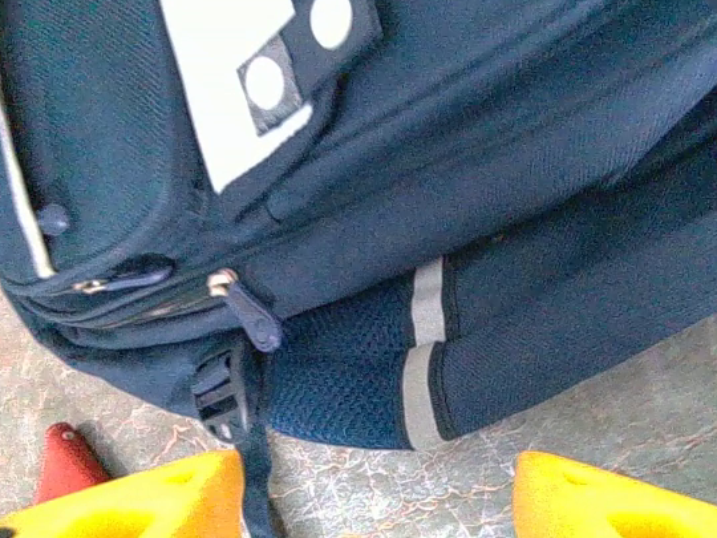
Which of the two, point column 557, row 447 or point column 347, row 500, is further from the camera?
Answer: Point column 347, row 500, by depth.
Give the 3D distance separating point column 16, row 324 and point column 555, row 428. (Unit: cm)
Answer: approx 44.9 cm
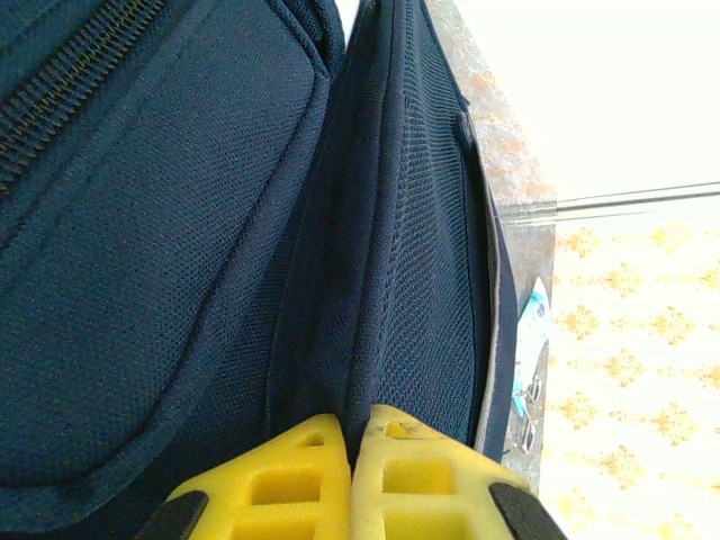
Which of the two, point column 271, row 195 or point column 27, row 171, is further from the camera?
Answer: Point column 271, row 195, by depth.
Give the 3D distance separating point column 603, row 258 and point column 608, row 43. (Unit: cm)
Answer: approx 38.9 cm
